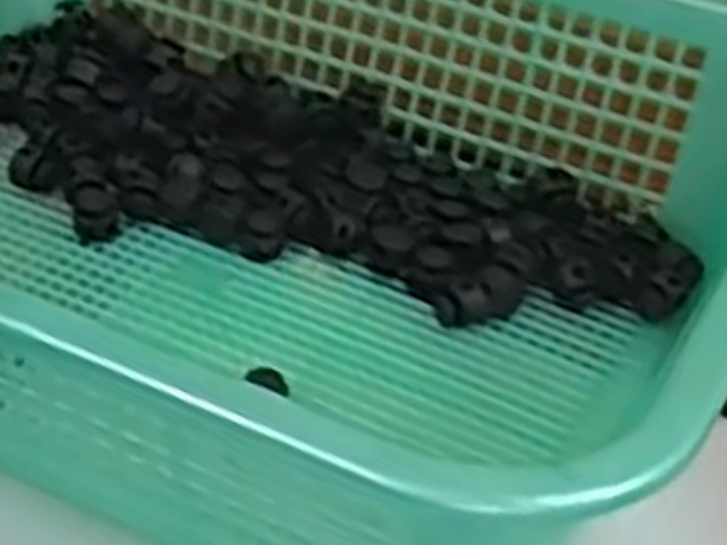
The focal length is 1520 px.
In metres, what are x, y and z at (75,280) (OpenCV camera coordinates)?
(-0.105, 0.003, 0.548)

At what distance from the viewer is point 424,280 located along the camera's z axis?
1.823 ft

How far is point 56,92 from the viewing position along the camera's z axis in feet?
2.060

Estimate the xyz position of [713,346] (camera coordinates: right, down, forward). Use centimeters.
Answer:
(8.9, 1.9, 39.6)

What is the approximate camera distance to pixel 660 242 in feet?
1.909

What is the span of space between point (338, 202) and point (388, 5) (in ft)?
0.317

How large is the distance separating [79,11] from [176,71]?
0.070 metres

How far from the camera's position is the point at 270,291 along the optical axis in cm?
55.6

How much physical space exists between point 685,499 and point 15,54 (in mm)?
341

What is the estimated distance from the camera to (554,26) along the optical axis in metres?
0.597

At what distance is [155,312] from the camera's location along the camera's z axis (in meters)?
0.536

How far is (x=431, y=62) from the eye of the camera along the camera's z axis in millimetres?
627

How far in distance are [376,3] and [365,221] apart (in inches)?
4.23

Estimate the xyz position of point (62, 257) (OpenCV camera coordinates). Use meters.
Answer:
(-0.112, -0.006, 0.557)

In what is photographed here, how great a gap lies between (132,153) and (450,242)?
12.9 centimetres

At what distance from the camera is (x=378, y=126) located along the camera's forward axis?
2.068ft

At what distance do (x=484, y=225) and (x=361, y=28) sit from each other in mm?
110

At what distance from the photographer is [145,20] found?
26.02 inches
